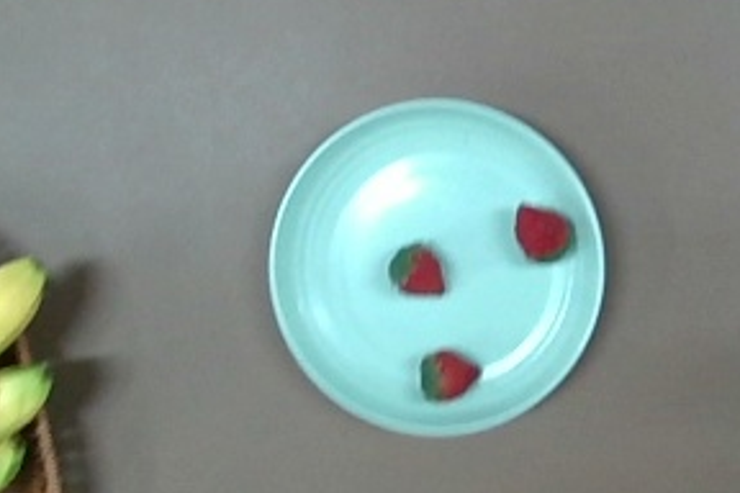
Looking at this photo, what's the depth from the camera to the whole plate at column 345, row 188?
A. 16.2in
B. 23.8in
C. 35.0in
B.
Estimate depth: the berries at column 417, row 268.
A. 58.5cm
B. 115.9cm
A.
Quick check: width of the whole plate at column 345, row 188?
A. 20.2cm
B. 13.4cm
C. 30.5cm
A.
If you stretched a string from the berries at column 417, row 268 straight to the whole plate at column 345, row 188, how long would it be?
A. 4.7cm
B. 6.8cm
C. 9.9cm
B.
